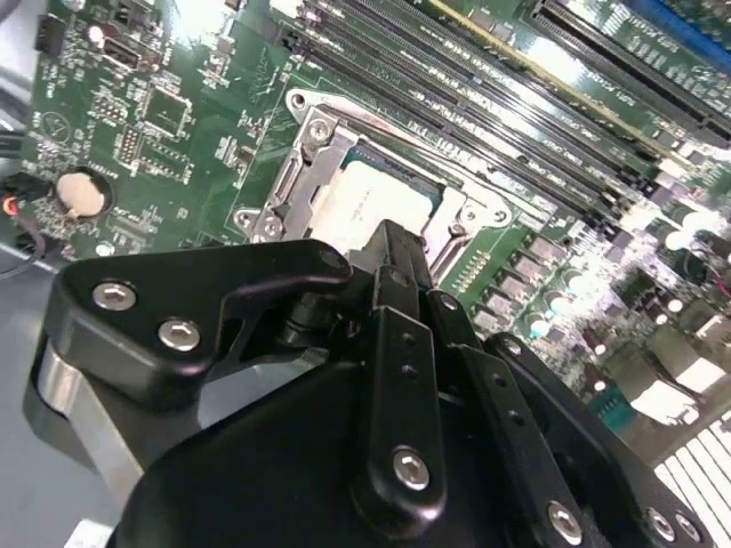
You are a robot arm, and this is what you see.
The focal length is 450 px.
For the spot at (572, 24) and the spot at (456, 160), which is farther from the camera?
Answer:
spot at (456, 160)
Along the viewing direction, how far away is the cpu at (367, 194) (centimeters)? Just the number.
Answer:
18.3
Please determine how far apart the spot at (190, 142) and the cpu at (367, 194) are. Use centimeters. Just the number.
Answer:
7.6
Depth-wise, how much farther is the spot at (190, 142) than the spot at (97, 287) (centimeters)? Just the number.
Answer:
11.5
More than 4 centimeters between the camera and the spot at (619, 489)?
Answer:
yes
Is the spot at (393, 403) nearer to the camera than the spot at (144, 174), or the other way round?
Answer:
spot at (393, 403)
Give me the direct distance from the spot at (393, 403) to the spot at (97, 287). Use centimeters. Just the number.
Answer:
5.0
